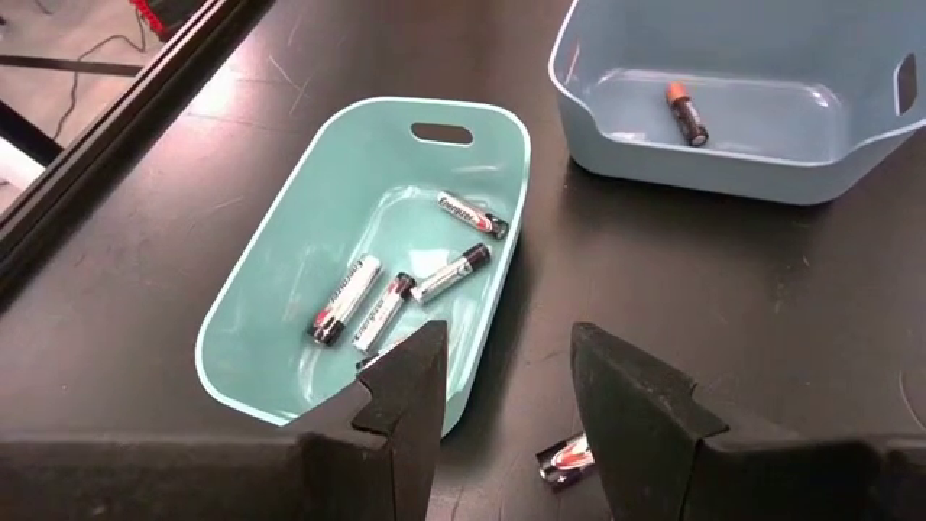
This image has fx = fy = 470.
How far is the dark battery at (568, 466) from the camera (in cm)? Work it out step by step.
Physical size ≈ 1.5 cm
Edge pixels: (556, 443), (575, 480)
Size in the image = sqrt((575 - 556)^2 + (480 - 443)^2) = 42 px
Depth = focal length * physical size / size in the image = 470 * 1.5 / 42 = 16.8 cm
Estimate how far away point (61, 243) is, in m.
0.304
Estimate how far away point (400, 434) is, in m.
0.063
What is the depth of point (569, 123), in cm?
22.5
